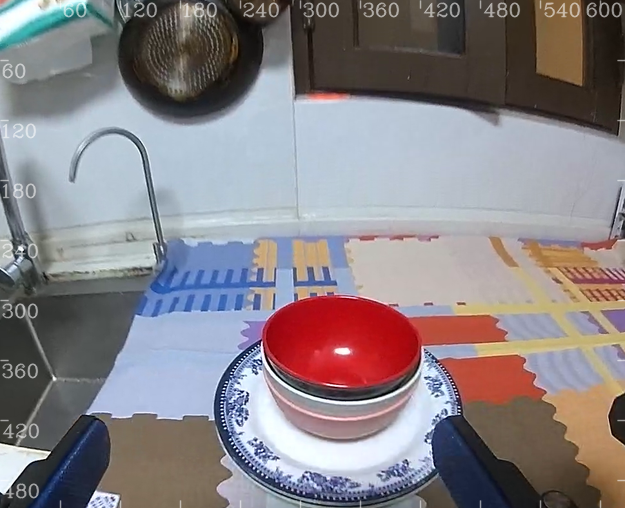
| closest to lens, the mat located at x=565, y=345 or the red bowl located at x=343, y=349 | the red bowl |
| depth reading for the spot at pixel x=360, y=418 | 10.1 inches |
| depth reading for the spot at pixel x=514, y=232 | 27.9 inches |
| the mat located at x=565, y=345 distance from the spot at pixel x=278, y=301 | 15.4 inches |
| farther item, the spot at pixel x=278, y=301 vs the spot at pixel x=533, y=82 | the spot at pixel x=533, y=82 |
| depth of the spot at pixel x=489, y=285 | 22.3 inches |
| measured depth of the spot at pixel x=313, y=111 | 24.2 inches |
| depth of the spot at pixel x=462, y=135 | 25.3 inches |
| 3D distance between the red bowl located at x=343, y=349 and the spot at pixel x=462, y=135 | 19.1 inches |
